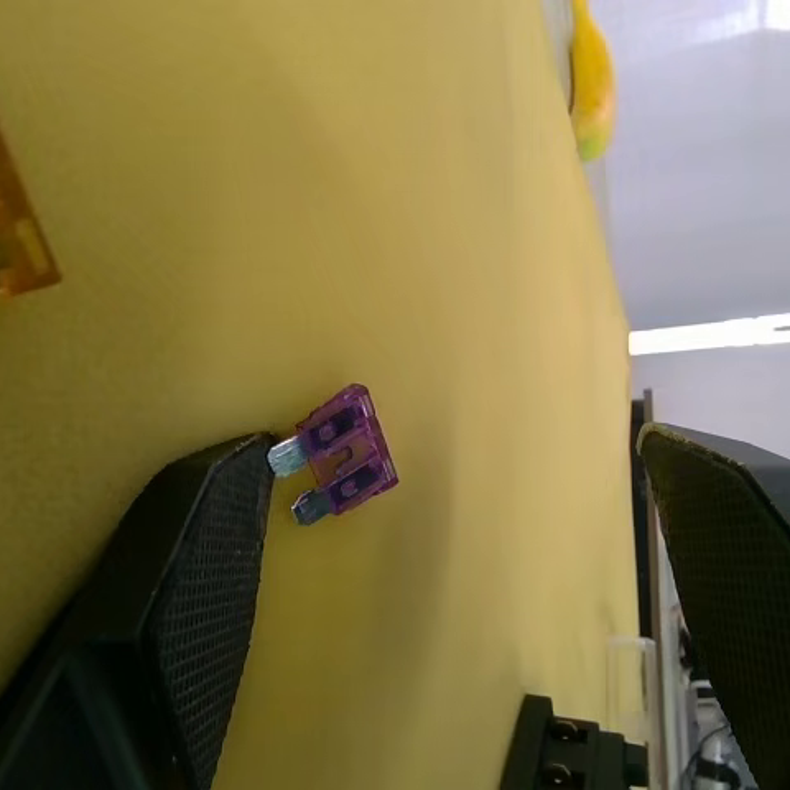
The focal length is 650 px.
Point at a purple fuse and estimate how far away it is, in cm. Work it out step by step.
Location: (343, 456)
Opposite edges: (312, 412), (356, 506)
Span in pixels = sqrt((356 - 312)^2 + (506 - 412)^2) = 104 px
True span: about 1.7 cm
Distance = focal length * true span / span in pixels = 650 * 1.7 / 104 = 10.6 cm
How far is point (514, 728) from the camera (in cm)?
18.7
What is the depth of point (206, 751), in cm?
6.8
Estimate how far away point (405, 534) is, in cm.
12.9
